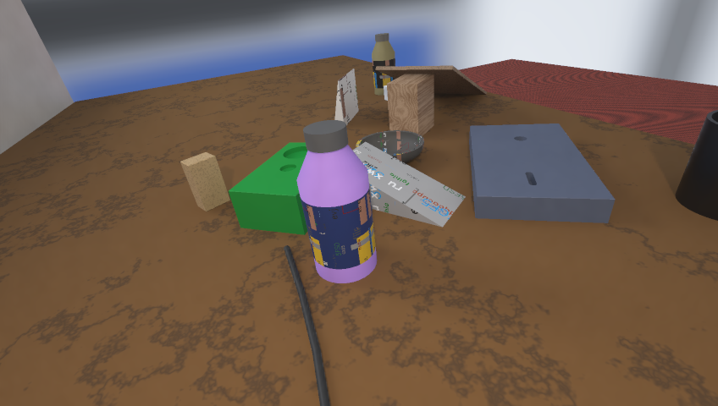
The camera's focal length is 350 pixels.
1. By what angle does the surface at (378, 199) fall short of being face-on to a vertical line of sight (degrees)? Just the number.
90
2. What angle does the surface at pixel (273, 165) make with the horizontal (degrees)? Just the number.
0
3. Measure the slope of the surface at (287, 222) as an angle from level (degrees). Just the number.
90
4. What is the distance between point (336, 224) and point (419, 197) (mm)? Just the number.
133
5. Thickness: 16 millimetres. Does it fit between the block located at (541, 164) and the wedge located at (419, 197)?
Nope
